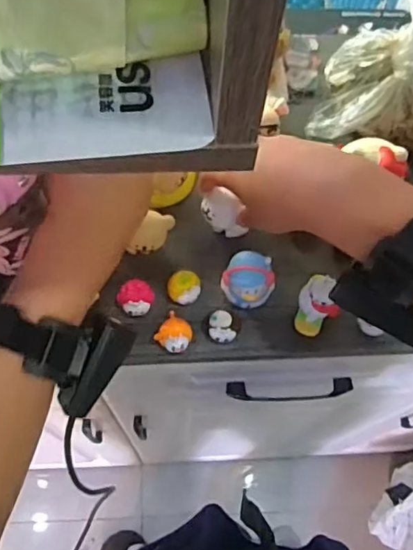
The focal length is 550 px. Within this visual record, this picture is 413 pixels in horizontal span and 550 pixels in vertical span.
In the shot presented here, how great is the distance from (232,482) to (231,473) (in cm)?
2.1

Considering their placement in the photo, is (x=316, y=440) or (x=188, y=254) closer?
(x=188, y=254)

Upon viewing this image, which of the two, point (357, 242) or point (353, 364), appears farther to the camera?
point (353, 364)

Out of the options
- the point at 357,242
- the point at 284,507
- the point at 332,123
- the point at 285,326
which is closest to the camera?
the point at 357,242

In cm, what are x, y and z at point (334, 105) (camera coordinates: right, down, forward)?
(12.4, -16.3, 54.9)

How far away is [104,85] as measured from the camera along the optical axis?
0.661ft

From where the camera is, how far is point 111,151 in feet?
0.639

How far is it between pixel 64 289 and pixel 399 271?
19.7cm

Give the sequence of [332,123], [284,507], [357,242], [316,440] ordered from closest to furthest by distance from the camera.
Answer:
1. [357,242]
2. [332,123]
3. [316,440]
4. [284,507]

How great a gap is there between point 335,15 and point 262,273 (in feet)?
2.609

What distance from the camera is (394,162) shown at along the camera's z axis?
47.5 centimetres

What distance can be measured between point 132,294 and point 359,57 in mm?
309

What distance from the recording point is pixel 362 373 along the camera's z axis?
550 millimetres

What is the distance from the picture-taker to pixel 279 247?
1.644ft

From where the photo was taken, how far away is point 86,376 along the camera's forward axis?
1.228 feet

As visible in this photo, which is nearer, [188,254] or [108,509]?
[188,254]

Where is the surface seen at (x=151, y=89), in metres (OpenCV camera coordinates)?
(-0.020, -0.067, 0.203)

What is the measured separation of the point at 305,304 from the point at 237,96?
0.291 meters

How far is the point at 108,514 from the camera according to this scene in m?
1.300

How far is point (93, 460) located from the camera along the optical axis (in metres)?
1.175

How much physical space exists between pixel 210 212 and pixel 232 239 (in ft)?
0.141

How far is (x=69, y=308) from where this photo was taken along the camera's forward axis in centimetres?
33.8

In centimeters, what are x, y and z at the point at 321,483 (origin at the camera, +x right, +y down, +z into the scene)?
(27.2, 49.7, 130.6)
